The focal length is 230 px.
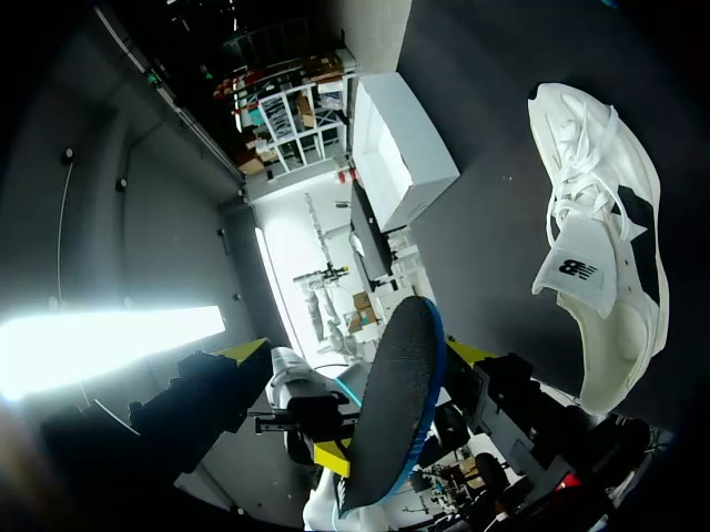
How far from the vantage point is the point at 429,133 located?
38.6cm

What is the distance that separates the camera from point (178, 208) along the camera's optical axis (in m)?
2.975

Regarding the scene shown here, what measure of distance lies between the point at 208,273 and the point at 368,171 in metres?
3.918

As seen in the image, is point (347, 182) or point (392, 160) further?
point (347, 182)

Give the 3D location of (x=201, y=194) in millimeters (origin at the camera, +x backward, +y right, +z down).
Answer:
(-3836, -3123, -1350)

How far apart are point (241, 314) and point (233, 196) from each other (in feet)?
8.578

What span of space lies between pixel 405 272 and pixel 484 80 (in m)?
3.491

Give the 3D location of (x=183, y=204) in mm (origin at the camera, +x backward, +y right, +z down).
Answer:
(-3172, -2997, -990)

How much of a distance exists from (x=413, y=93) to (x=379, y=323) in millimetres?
4353

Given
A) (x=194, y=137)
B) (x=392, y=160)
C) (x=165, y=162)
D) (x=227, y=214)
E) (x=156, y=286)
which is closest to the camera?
(x=392, y=160)

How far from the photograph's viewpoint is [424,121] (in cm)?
38.9

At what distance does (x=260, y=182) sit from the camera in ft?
15.460

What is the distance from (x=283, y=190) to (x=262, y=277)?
6.245 ft

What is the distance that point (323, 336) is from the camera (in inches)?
59.93

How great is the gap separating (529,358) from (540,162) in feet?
1.095

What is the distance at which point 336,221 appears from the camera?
4.684 m

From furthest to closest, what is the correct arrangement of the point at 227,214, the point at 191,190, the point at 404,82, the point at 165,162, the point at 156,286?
the point at 227,214 → the point at 191,190 → the point at 165,162 → the point at 156,286 → the point at 404,82

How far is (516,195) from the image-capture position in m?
0.266

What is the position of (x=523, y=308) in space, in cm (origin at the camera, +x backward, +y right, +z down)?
(-31.8, 28.0, 8.0)

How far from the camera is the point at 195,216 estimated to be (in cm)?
354.1

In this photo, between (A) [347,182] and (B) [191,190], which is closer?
(B) [191,190]

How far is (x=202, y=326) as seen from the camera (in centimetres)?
188.4

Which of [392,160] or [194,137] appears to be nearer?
[392,160]
